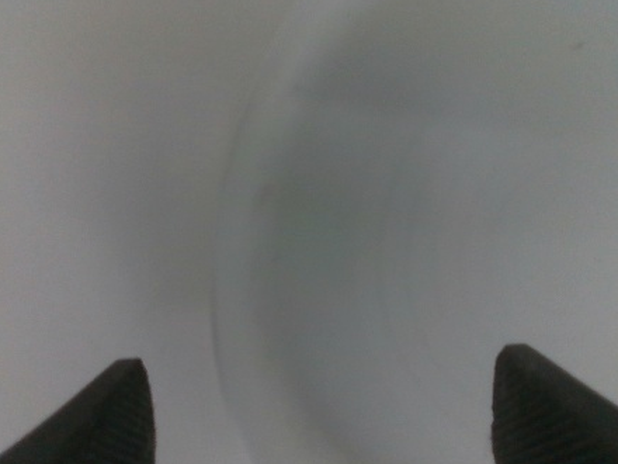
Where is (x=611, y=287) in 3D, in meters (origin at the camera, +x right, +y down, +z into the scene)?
(0.078, 0.014, 0.164)

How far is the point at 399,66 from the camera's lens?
5.70 inches

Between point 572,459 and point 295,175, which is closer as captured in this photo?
point 572,459

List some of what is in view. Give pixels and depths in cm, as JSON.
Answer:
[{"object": "white bowl", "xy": [490, 198], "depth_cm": 15.4}]

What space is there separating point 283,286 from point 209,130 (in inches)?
1.48

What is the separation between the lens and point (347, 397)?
148 millimetres

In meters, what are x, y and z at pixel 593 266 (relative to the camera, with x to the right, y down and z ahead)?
(0.073, 0.009, 0.162)

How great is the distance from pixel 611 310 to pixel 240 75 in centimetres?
11.1

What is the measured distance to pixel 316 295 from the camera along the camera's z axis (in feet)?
0.47

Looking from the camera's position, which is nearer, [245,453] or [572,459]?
[572,459]

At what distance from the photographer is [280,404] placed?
0.15 metres

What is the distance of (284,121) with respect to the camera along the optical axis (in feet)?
0.45

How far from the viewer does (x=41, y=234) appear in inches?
5.20

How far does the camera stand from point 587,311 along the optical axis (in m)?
0.16

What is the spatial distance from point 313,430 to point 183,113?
7.8 centimetres

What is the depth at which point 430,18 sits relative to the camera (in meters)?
0.15

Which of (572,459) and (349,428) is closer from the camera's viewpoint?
(572,459)

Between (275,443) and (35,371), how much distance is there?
5.5cm
